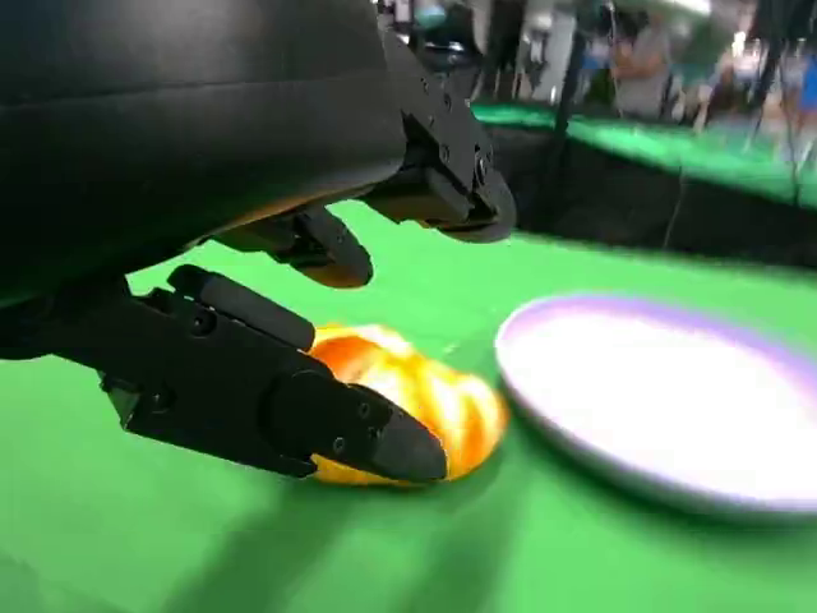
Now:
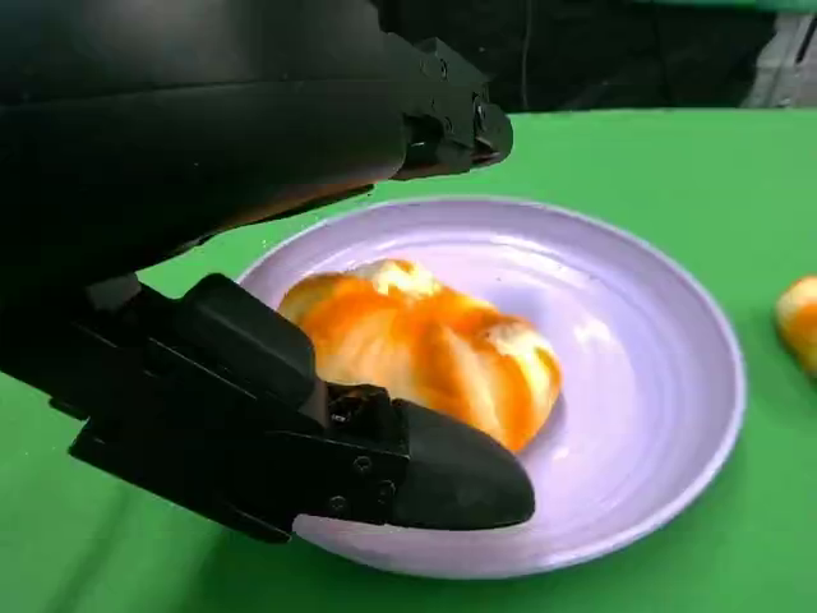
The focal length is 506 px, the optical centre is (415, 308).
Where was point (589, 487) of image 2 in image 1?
[786, 498]
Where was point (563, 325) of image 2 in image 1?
[749, 403]
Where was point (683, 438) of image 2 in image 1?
out of view
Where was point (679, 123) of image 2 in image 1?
out of view
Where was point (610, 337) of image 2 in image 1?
[790, 419]
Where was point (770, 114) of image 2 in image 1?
out of view
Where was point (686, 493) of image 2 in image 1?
out of view
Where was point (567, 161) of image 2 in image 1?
[732, 302]
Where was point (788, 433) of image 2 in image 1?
out of view
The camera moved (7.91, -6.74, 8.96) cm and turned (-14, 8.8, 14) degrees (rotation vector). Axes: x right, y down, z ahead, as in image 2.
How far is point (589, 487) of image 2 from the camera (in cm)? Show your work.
Same point in image 1: (786, 498)
Lens distortion: small
With the camera's turn undone = (786, 498) rotated by (14, -8.8, -14) degrees = (683, 284)
Disparity in y = 284 - 487 = -203 px
Pixels from centre = 284 - 308 = -24 px
Depth = (focal length * move down - pixels from centre * move ahead) / disparity = (506 * (-6.74) - (-24) * 8.96) / (-203) = (-3410.44 - (-215.04)) / (-203) = -3195.4 / (-203) = 15.7 cm
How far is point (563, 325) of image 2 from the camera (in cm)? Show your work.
Same point in image 1: (749, 403)
Lens distortion: small
With the camera's turn undone = (749, 403) rotated by (14, -8.8, -14) degrees = (645, 209)
Disparity in y = 209 - 325 = -116 px
Pixels from centre = 209 - 308 = -99 px
Depth = (focal length * move down - pixels from centre * move ahead) / disparity = (506 * (-6.74) - (-99) * 8.96) / (-116) = (-3410.44 - (-887.04)) / (-116) = -2523.4 / (-116) = 21.8 cm
